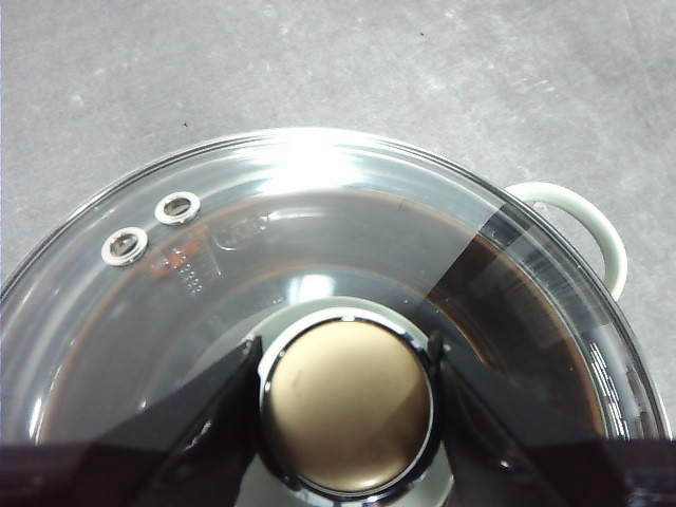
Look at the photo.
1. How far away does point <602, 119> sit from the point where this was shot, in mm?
409 mm
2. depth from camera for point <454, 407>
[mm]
109 mm
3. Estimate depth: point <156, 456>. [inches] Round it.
3 in
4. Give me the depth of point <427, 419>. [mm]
117 mm
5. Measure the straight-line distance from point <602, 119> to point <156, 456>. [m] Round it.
0.44 m
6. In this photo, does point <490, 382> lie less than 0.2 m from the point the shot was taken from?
yes
